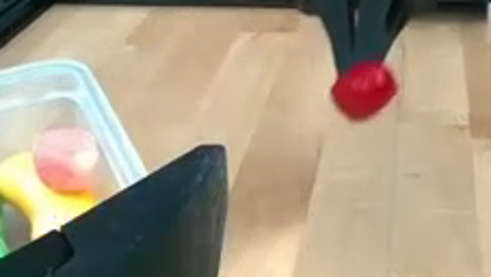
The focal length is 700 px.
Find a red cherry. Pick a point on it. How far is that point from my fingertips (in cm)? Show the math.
Where the fingertips would meet: pixel (404, 181), depth ≈ 11.0 cm
Red cherry: pixel (364, 87), depth ≈ 26.3 cm
Ahead = object depth - fingertip depth = 26.3 - 11.0 = 15.3 cm
Right of the fingertips ≈ -0.1 cm
Down from the fingertips ≈ -0.8 cm
Distance = sqrt(ahead^2 + right^2 + down^2) = sqrt(15.3^2 + (-0.1)^2 + (-0.8)^2) = 15.3 cm
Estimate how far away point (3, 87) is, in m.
0.365
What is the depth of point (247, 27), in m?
0.608
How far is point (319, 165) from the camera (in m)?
0.426
